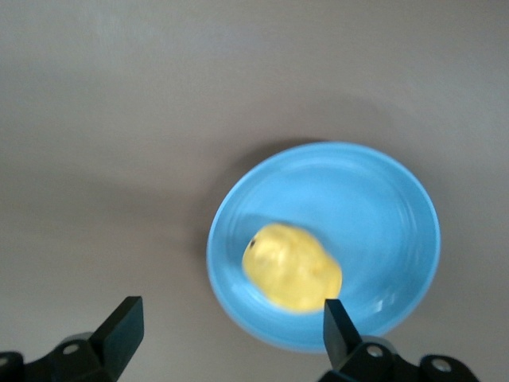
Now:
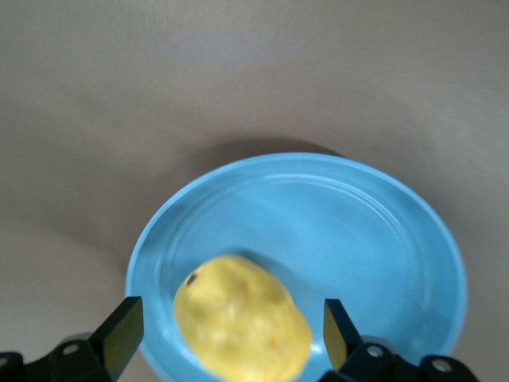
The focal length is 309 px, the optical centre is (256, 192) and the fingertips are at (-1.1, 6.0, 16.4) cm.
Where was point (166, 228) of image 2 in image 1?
[227, 214]
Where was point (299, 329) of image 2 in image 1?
[331, 263]
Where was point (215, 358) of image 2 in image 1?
[279, 290]
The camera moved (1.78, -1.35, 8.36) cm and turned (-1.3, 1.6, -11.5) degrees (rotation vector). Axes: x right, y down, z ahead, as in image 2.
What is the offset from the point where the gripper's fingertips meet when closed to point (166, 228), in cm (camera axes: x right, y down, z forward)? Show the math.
Match in image 1: (227, 214)
Lens distortion: small
Corrected for the turn = (227, 214) rotated by (1.3, -1.6, 11.5) degrees = (215, 200)
Disparity in x = 215 − 166 = 49 px
Pixels from centre = 215 − 256 = -41 px
Depth = (focal length × move right − pixels from centre × move ahead) / disparity = (309 × 1.78 − (-41) × 8.36) / 49 = (550.02 − (-342.76)) / 49 = 892.78 / 49 = 18.2 cm
Right of the camera = (x − centre x) × depth / focal length = (166 − 256) × 18.2 / 309 = -5.3 cm
Down from the camera = (y − centre y) × depth / focal length = (228 − 192) × 18.2 / 309 = 2.1 cm
From the fingertips = (right, down, depth) − fingertips = (-5.3, 2.1, 18.2) − (-1.1, 6.0, 16.4) = (-4.2, -3.9, 1.8) cm
Between the fingers? no
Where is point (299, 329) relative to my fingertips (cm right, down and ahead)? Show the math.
Match in image 1: (331, 263)
Lens distortion: small
Corrected for the turn = (331, 263) rotated by (1.3, -1.6, 11.5) degrees = (307, 268)
Disparity in y = 268 − 329 = -61 px
Pixels from centre = 268 − 192 = 76 px
Depth = (focal length × move down − pixels from centre × move ahead) / disparity = (309 × (-1.35) − 76 × 8.36) / (-61) = (-417.15 − 635.36) / (-61) = -1052.51 / (-61) = 17.3 cm
Right of the camera = (x − centre x) × depth / focal length = (299 − 256) × 17.3 / 309 = 2.4 cm
Down from the camera = (y − centre y) × depth / focal length = (329 − 192) × 17.3 / 309 = 7.7 cm
From the fingertips = (right, down, depth) − fingertips = (2.4, 7.7, 17.3) − (-1.1, 6.0, 16.4) = (3.5, 1.7, 0.9) cm
Between the fingers? no
